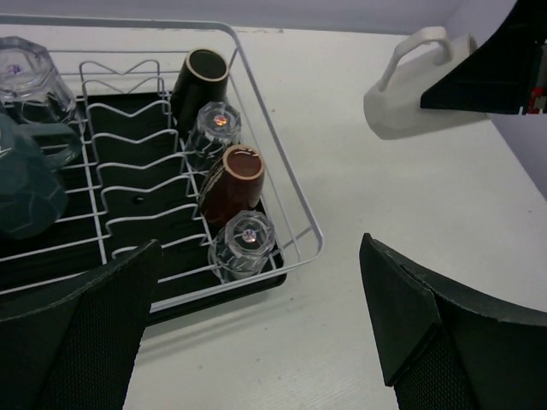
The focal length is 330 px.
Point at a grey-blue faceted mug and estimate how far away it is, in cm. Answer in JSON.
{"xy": [32, 196], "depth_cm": 27.7}
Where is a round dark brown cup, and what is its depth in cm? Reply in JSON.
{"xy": [231, 191], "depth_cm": 32.9}
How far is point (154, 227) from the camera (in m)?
0.388
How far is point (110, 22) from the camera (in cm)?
35.6
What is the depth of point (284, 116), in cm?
56.5
